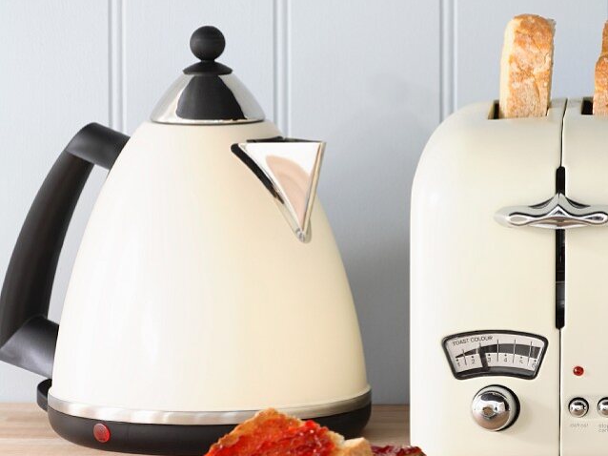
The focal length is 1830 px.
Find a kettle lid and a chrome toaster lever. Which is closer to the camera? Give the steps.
Kettle lid: at (208, 89), depth ~ 113.6 cm
Chrome toaster lever: at (558, 215), depth ~ 100.9 cm
Comparison: 100.9 < 113.6
Answer: chrome toaster lever
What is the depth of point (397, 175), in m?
1.316
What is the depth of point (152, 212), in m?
1.096
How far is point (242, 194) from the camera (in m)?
1.101
